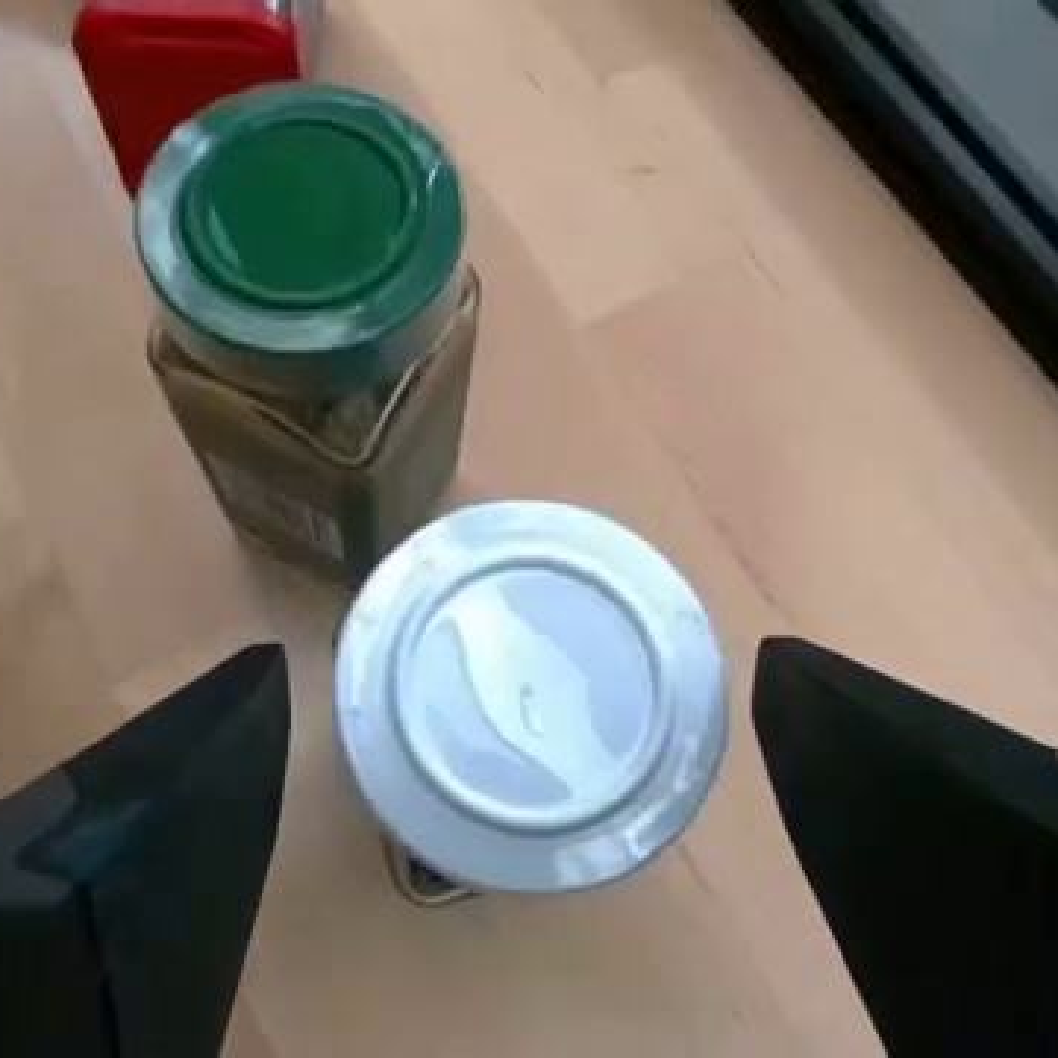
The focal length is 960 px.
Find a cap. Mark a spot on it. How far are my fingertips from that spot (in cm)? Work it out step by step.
Where the fingertips would meet: pixel (517, 686), depth ≈ 10.9 cm
Cap: pixel (527, 656), depth ≈ 11.6 cm
Forward = object depth - fingertip depth = 11.6 - 10.9 = 0.7 cm
Right of the fingertips ≈ 0.2 cm
Down from the fingertips ≈ -0.2 cm
Total distance = √(forward² + right² + down²) = √(0.7² + 0.2² + (-0.2)²) = 0.8 cm
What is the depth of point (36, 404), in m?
0.239
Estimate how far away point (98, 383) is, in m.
0.241
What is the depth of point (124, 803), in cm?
6.7
